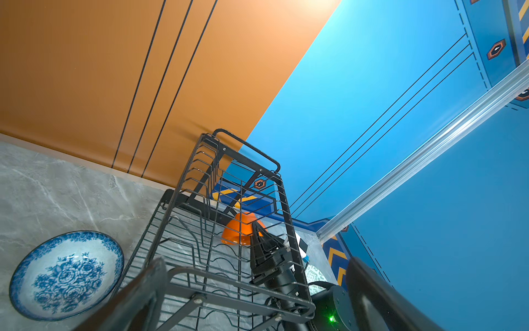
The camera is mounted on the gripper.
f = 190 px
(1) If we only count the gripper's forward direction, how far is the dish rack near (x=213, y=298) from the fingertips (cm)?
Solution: approx. 4.4 cm
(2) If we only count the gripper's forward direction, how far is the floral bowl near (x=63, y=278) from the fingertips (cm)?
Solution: approx. 12.7 cm
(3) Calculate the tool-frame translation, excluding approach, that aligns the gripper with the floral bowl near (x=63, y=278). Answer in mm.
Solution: 305 mm left, 197 mm down
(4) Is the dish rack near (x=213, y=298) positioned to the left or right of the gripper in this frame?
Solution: left
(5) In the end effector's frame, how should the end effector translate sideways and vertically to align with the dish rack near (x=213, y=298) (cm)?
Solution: 4.1 cm left, 10.2 cm down
